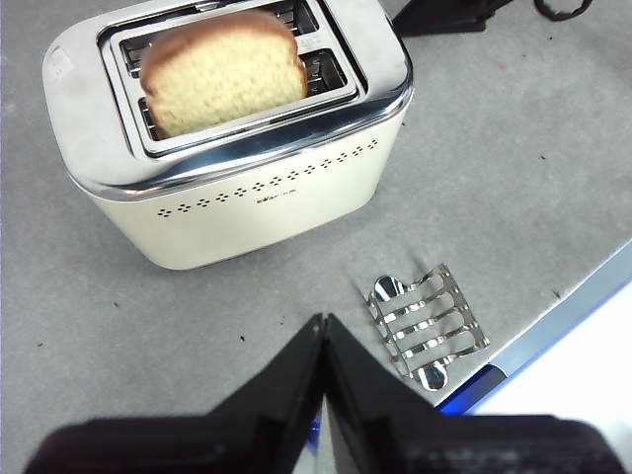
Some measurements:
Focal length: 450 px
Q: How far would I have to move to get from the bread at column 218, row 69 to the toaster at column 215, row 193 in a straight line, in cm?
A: roughly 8.0 centimeters
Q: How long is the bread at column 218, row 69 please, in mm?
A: About 102 millimeters, I think.
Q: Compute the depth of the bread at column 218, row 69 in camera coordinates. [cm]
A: The camera is 28.9 centimeters from the bread at column 218, row 69.
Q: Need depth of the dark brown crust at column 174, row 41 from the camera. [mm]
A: Estimated at 278 millimeters.
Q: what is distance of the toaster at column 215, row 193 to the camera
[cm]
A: That's 30.6 centimeters.
